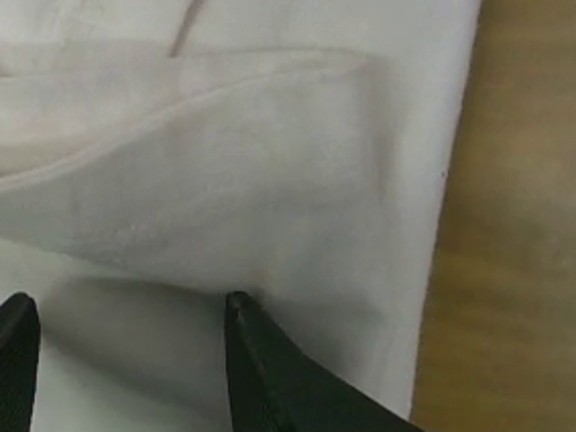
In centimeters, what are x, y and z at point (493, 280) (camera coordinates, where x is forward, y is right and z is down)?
(14.5, 3.5, 1.1)

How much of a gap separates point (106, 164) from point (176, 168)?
0.012m

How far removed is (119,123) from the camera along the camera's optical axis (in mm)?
137

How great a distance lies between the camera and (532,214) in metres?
0.140

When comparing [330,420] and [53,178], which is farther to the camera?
[53,178]

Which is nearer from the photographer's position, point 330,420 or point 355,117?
point 330,420

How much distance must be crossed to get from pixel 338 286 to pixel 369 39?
4.3 centimetres

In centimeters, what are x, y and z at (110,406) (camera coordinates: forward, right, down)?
(15.6, -3.5, 3.8)

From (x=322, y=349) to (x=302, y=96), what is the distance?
1.85 inches

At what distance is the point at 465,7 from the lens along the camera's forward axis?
12.6 centimetres

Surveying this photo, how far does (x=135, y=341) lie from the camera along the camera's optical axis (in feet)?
0.492

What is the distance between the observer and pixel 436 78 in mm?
130

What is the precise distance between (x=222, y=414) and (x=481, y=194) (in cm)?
6.3

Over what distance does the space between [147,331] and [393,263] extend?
0.154 feet

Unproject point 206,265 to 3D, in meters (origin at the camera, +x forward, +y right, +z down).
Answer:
(0.144, -0.015, 0.009)

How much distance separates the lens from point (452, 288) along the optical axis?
0.479ft

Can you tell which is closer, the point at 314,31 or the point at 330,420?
the point at 330,420

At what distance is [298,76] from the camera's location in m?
0.131

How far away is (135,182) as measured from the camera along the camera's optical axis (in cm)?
13.7

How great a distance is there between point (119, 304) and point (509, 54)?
8.0cm

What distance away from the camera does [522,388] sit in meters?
0.149
